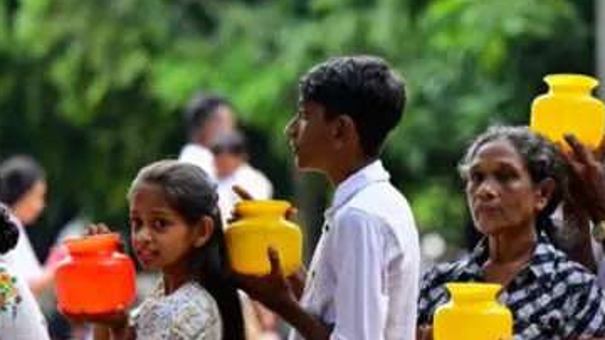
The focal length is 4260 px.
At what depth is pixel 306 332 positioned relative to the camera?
1026cm

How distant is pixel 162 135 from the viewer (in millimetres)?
34932

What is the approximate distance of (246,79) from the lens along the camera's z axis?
110 ft

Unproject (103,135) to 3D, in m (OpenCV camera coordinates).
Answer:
(-1.67, -0.29, 35.82)

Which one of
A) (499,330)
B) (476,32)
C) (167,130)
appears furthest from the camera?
(167,130)

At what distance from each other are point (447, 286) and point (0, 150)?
2864cm

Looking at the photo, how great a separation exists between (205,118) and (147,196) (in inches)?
398

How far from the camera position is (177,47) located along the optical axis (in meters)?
34.0

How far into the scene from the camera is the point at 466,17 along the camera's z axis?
29.3 meters

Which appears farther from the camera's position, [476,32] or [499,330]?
[476,32]

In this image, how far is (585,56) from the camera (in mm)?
31373

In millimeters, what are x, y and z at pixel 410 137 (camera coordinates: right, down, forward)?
(806, -244, 31668)

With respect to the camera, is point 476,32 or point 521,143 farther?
point 476,32

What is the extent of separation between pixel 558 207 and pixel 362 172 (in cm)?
66

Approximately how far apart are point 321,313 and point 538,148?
2.19 feet

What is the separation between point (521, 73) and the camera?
30.3m

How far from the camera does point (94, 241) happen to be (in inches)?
414

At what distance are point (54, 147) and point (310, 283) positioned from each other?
1052 inches

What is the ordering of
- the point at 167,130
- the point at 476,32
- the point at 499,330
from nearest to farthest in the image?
the point at 499,330 < the point at 476,32 < the point at 167,130

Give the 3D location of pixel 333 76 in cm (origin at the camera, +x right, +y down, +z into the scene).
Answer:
(8, -23, 1056)

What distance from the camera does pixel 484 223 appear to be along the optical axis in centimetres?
1034

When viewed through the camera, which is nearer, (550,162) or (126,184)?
(550,162)

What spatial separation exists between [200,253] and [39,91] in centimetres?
2530
